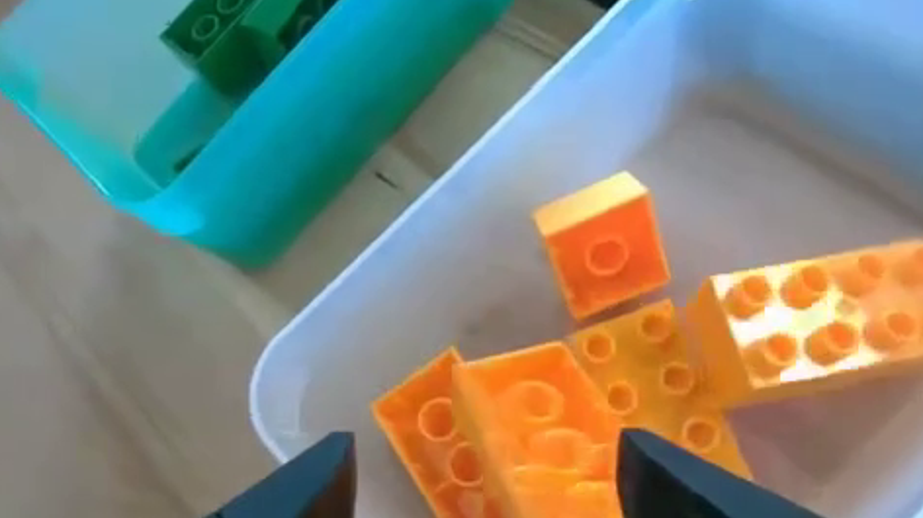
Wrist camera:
> Which way, left or right in the camera view, would the yellow-orange brick at 814,325 need to slide to close the horizontal gap with the orange block at 597,225?
Left.
> Coming at the orange block at 597,225 from the side opposite the yellow-orange brick at 814,325: is that the right or left in the camera image?
Left.
> To push the teal bin at 218,137 off the farther of the photo's left and right edges, which side of it do I poke, right or left?
Left.
